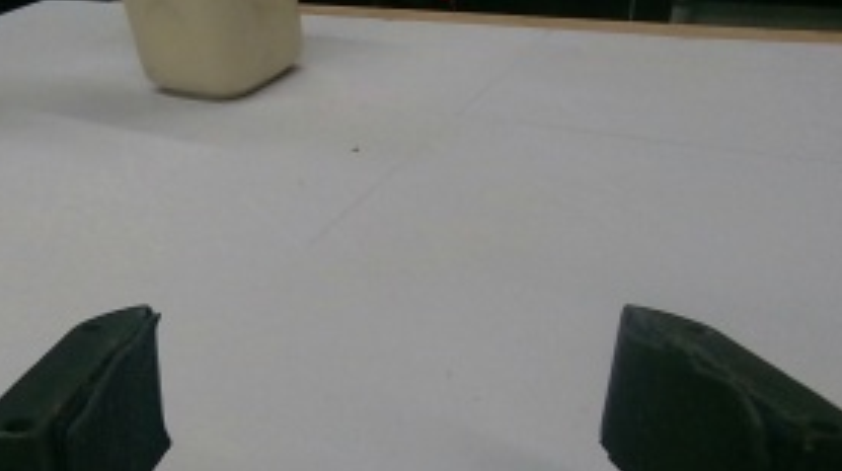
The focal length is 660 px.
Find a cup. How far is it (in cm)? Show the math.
Position in the image: (208, 22)
Opposite edges: (135, 33), (299, 33)
Apparent size = 299 − 135 = 164 px
Actual size ≈ 9.4 cm
Distance from the camera = focal length × actual size ÷ apparent size = 660 × 9.4 ÷ 164 = 37.8 cm
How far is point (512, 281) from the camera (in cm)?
22.2
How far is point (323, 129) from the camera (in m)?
0.333
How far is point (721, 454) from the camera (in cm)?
7.8
